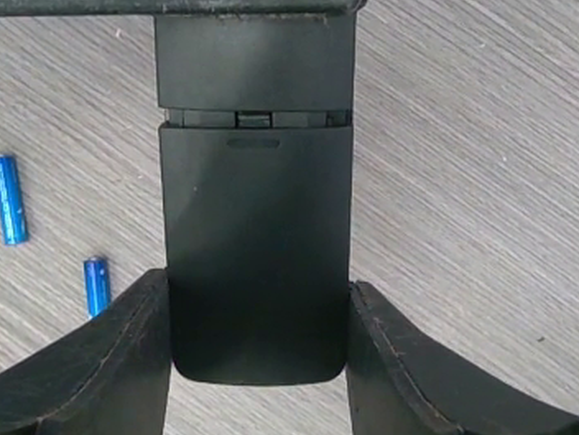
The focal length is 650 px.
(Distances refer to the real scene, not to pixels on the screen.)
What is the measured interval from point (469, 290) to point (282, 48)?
0.218 metres

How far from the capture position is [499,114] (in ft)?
0.987

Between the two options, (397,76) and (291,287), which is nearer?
(291,287)

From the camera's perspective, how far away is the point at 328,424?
0.317m

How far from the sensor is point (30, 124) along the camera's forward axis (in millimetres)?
309

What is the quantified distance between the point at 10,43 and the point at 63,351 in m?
0.257

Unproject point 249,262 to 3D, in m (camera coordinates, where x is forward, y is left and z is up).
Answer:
(0.131, 0.008, -0.009)

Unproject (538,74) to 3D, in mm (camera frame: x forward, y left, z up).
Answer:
(299, -115, 66)

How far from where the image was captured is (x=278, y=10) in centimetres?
10.8

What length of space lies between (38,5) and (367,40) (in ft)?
0.708

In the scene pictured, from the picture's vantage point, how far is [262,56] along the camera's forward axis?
0.120 meters

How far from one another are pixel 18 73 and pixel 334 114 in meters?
0.235

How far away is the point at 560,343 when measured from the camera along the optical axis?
0.309m

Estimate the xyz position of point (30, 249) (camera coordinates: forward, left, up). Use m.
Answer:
(0.314, 0.128, -0.016)

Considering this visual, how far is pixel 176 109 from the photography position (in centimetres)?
12.5

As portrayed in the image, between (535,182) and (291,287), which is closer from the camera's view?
(291,287)

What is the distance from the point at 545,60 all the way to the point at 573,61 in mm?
13

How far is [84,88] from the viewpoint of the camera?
30.7 centimetres

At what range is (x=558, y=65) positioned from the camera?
11.73 inches

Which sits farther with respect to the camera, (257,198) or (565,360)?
(565,360)

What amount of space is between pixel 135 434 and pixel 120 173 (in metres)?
0.219
